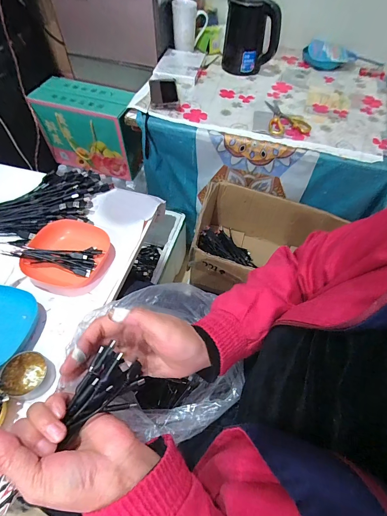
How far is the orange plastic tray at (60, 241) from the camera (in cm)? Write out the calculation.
Opposite edges: (20, 259), (111, 258)
Actual size across the line of sight ≈ 16.9 cm
Size in pixels = √((111 − 20)² + (259 − 258)²) = 91 px
Focal length ≈ 280 px
Depth = focal length × actual size ÷ size in pixels = 280 × 16.9 ÷ 91 = 52.0 cm
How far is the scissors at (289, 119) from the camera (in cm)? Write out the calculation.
Opposite edges: (265, 102), (310, 132)
Actual size across the line of sight ≈ 15.0 cm
Size in pixels = √((310 − 265)² + (132 − 102)²) = 54 px
Depth = focal length × actual size ÷ size in pixels = 280 × 15.0 ÷ 54 = 77.8 cm
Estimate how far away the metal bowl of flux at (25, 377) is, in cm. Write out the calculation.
Opposite edges: (0, 375), (46, 375)
Actual size across the line of sight ≈ 6.9 cm
Size in pixels = 46 − 0 = 46 px
Depth = focal length × actual size ÷ size in pixels = 280 × 6.9 ÷ 46 = 42.0 cm
